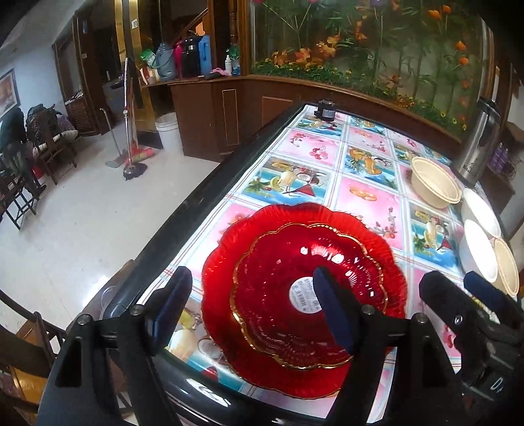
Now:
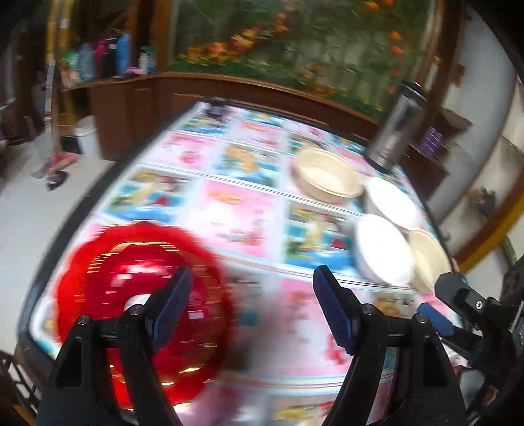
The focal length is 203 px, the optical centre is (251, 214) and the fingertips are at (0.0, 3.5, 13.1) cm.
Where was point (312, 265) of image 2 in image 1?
[434, 260]
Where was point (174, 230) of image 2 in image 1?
[343, 216]
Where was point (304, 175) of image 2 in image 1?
[423, 181]
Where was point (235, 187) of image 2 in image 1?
[367, 186]
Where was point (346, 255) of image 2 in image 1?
[453, 254]
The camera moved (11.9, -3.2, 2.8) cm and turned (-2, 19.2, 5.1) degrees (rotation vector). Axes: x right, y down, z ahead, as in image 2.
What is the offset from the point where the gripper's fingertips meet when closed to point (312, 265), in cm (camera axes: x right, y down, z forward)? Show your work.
In image 1: (434, 260)
Lens distortion: too large to triangulate
Depth ≈ 27.6 cm
Right of the camera ≈ 8.7 cm
Down from the camera ≈ 7.3 cm
Offset = (right, down, depth) − fingertips = (8.7, 7.3, 27.6) − (0.0, 3.5, 13.1) = (8.7, 3.8, 14.5) cm
Is that point where the fingertips would close? no
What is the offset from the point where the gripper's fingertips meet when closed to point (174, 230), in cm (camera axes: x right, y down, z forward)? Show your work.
In image 1: (343, 216)
Lens distortion: too large to triangulate
Depth ≈ 22.0 cm
Right of the camera ≈ -8.8 cm
Down from the camera ≈ 1.8 cm
Offset = (right, down, depth) − fingertips = (-8.8, 1.8, 22.0) − (0.0, 3.5, 13.1) = (-8.8, -1.7, 8.9) cm
Is that point where the fingertips would close? no
